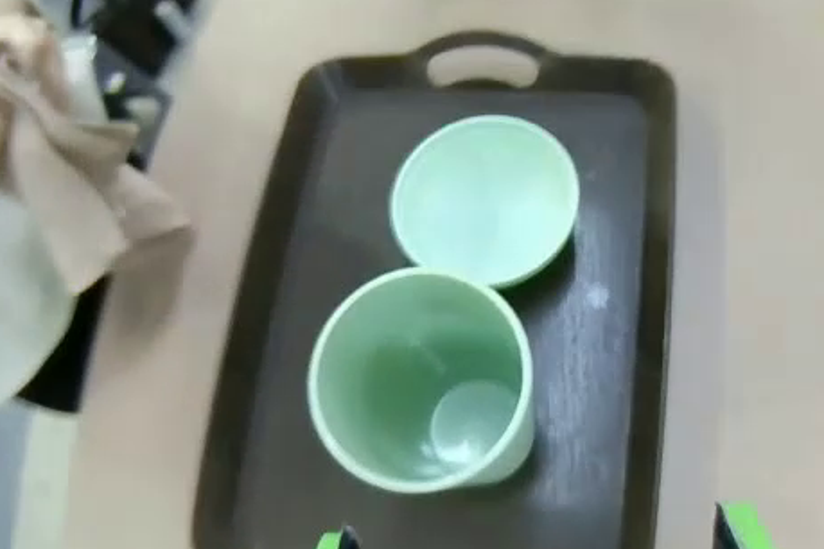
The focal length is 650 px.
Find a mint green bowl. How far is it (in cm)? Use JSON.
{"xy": [485, 196], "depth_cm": 42.1}
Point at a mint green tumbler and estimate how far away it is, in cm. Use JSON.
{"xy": [420, 359], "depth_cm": 33.9}
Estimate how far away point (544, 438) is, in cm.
39.0
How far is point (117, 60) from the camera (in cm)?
159.0
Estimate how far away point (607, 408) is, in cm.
39.2
